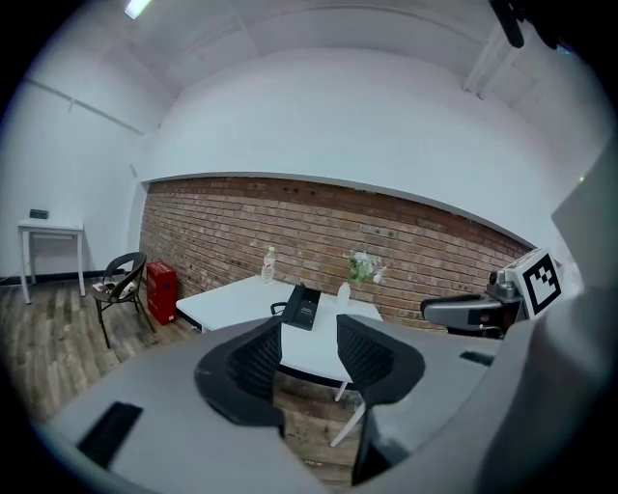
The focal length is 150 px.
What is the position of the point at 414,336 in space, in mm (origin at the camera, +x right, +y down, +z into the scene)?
(57, 49, 62)

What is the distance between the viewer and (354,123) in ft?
2.423

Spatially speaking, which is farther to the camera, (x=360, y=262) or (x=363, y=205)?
(x=363, y=205)

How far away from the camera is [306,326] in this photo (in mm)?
471

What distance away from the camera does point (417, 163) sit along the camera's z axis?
26.41 inches

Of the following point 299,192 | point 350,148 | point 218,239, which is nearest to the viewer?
point 350,148

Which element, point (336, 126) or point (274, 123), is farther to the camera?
point (274, 123)

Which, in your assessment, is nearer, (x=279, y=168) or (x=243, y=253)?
(x=279, y=168)

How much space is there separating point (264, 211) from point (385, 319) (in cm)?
110.8

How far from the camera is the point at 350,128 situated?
0.745 m

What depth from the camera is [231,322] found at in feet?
1.363

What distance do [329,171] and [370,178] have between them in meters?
0.230

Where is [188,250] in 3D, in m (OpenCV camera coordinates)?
(-1.162, 0.044, 1.162)

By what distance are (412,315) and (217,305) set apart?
1.101m

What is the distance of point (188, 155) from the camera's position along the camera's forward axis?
102.2cm

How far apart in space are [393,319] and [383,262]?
1.278ft

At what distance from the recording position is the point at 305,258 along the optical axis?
3.067ft

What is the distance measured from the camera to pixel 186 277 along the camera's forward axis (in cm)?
117.1

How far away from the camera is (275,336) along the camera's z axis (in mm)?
99

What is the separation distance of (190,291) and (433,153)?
2234mm

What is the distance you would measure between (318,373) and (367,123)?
3.997 ft

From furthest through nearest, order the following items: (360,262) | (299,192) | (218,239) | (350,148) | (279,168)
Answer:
(218,239)
(299,192)
(279,168)
(350,148)
(360,262)

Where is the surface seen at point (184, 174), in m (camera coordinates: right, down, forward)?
(-1.159, -0.665, 1.023)
